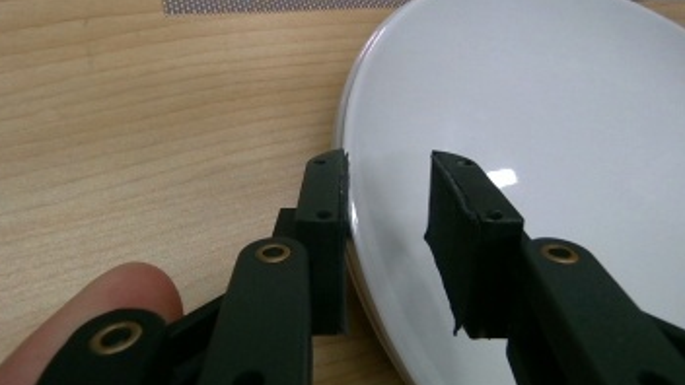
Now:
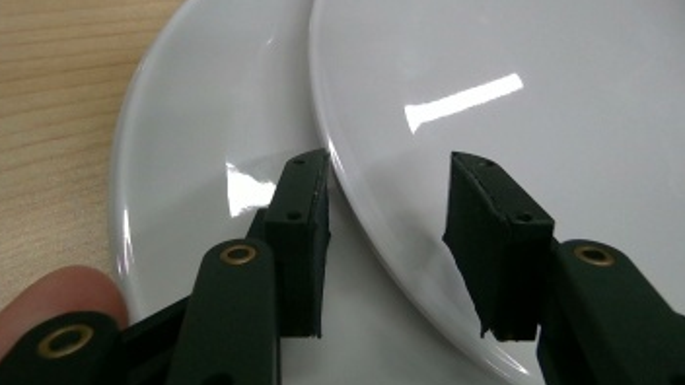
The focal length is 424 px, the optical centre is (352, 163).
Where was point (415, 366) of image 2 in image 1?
hidden
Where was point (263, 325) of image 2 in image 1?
on the gripper
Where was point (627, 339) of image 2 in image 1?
on the gripper
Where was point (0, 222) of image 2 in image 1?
[247, 202]
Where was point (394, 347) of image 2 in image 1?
hidden
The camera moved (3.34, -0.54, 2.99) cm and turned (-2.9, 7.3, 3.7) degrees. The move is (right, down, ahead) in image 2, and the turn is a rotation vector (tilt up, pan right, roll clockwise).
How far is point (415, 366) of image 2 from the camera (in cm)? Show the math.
Match in image 1: hidden, so can't triangulate
Estimated depth ≈ 9.1 cm
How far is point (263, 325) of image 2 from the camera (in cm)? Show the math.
Match in image 1: it moves with the camera, so can't triangulate
Estimated depth ≈ 5.4 cm
